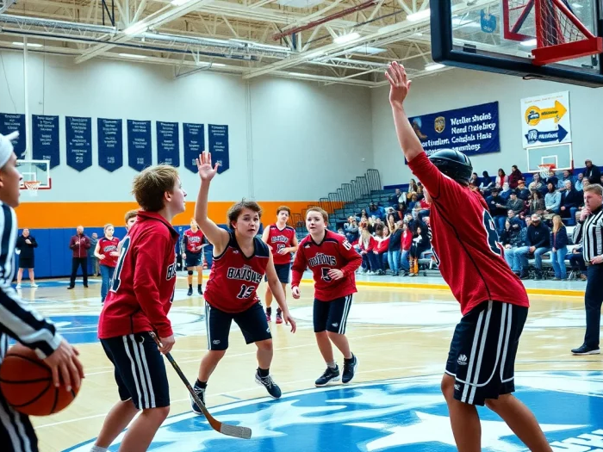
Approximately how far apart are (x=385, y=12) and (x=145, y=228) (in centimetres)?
2326

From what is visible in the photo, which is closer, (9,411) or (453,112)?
(9,411)

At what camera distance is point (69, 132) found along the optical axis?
26.0 metres

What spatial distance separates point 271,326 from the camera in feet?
39.1

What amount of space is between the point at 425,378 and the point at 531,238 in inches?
475

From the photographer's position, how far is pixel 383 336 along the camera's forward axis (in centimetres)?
1028

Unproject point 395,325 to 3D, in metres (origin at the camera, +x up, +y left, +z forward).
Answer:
(-1.58, -1.51, 11.57)

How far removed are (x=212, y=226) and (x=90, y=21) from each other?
20.8 metres

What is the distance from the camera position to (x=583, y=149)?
25090 millimetres

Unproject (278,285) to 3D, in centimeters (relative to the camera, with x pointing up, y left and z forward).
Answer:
(-51, 20, 620)

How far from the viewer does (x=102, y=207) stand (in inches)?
1063

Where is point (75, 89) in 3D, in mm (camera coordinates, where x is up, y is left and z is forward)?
(4930, 8191, 26279)

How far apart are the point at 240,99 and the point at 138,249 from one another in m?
26.6

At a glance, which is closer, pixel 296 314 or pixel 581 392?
pixel 581 392

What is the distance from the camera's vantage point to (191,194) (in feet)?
94.4

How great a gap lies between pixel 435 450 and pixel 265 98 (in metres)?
26.9

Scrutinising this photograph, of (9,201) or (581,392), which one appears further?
(581,392)

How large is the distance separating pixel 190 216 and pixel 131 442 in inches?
1003

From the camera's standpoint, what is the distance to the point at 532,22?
5.99 meters

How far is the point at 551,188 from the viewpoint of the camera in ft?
67.9

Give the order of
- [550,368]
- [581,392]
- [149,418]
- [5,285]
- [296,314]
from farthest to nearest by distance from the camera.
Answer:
[296,314], [550,368], [581,392], [149,418], [5,285]

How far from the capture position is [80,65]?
1041 inches

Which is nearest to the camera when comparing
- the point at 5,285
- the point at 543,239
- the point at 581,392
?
the point at 5,285
